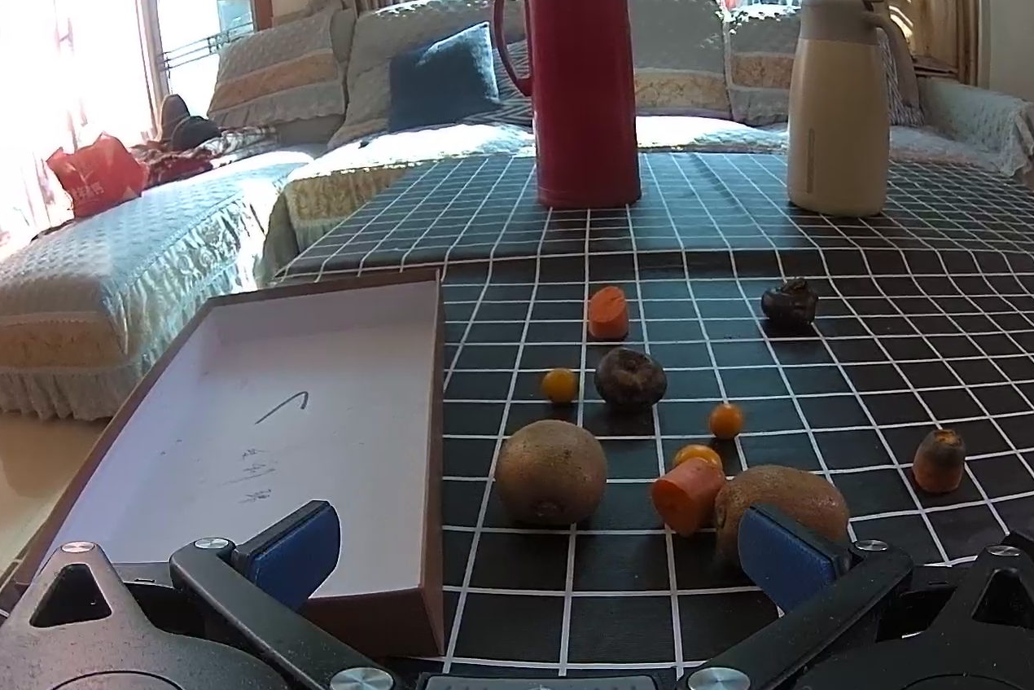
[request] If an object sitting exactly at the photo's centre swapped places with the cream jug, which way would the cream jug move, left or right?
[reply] left
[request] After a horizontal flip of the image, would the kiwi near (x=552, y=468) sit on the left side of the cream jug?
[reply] no
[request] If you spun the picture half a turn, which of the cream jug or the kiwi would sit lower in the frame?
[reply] the cream jug
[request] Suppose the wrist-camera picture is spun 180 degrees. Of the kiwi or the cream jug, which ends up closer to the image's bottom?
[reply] the cream jug
